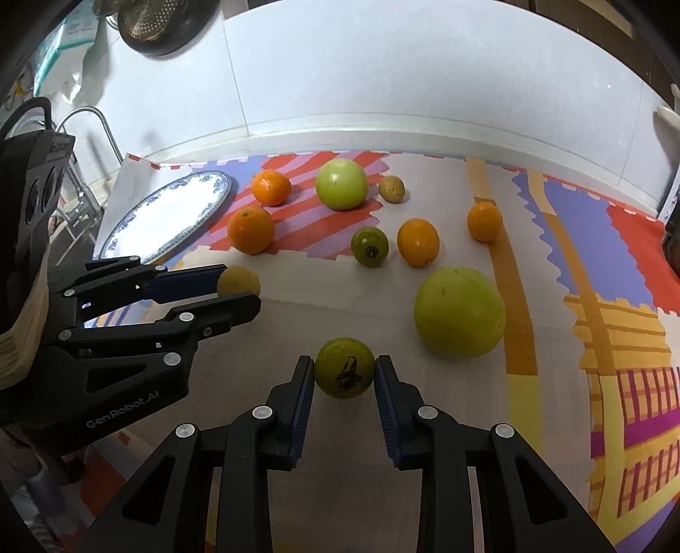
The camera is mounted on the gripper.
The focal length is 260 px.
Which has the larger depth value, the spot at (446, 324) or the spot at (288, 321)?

The spot at (288, 321)

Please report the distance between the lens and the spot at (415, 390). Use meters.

About 0.089m

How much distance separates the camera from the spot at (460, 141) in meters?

About 0.262m

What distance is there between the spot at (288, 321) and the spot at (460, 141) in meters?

About 0.289m

